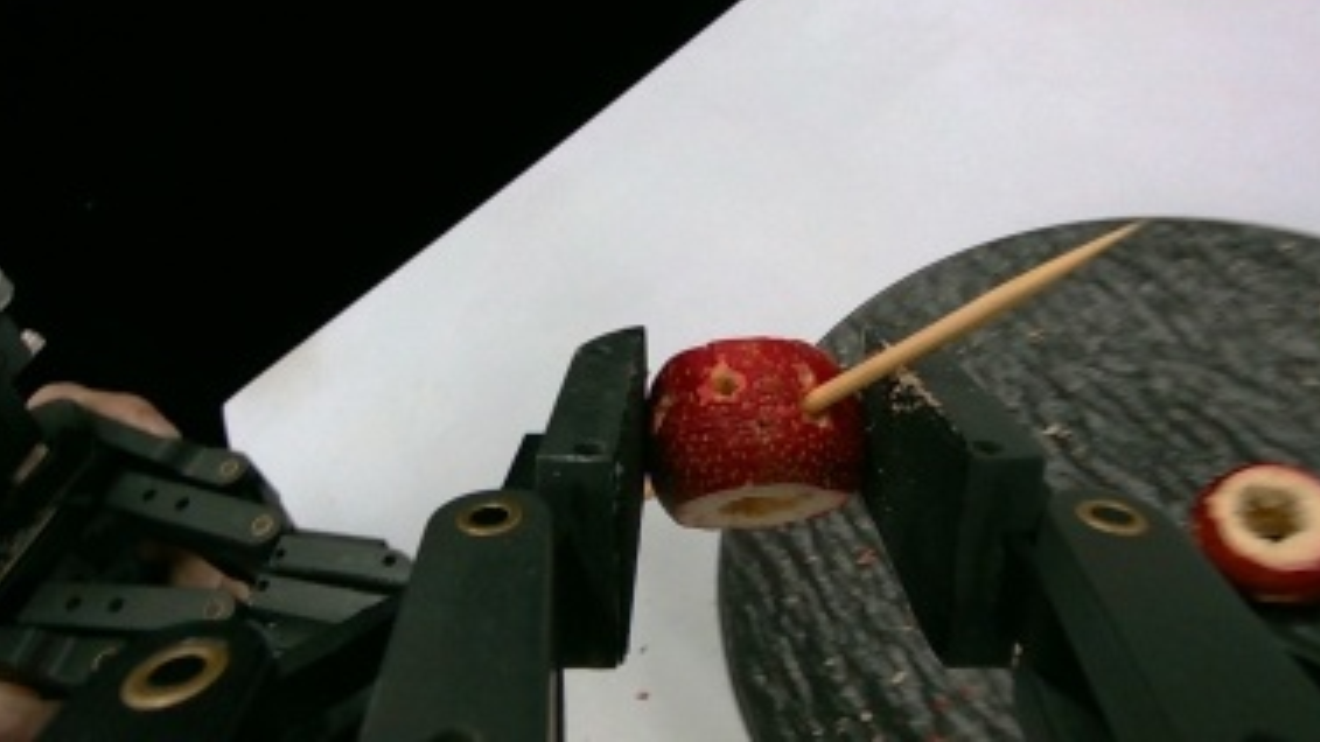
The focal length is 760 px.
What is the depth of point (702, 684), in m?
0.231
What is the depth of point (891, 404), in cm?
8.9
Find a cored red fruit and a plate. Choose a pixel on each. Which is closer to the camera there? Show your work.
Cored red fruit: at (747, 435), depth ≈ 9.0 cm
Plate: at (1178, 376), depth ≈ 21.3 cm
Depths: 9.0 < 21.3
Answer: cored red fruit
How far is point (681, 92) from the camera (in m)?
0.485
